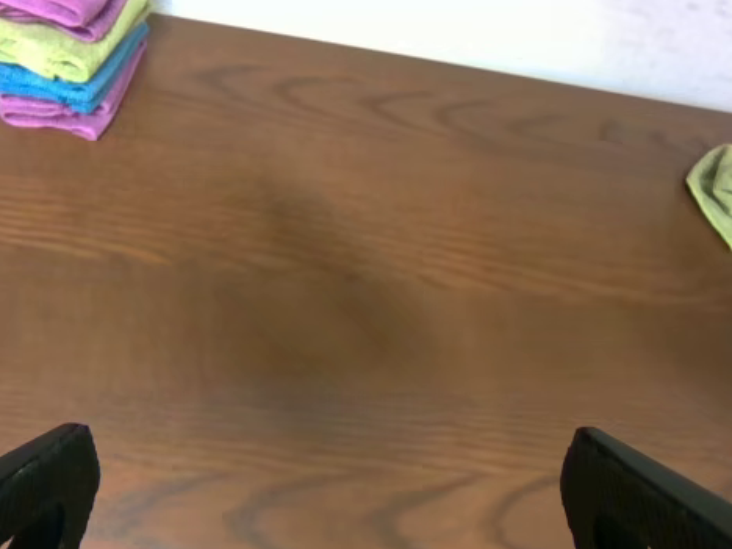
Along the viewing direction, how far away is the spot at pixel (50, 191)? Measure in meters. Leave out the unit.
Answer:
0.461
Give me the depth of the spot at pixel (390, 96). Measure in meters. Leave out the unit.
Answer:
0.645
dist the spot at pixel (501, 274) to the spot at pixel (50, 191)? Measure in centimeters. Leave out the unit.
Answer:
46.4
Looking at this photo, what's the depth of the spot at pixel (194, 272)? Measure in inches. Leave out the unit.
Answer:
18.3
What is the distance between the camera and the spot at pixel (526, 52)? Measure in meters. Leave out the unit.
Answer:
0.719
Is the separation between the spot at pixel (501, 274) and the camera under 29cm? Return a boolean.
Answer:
False
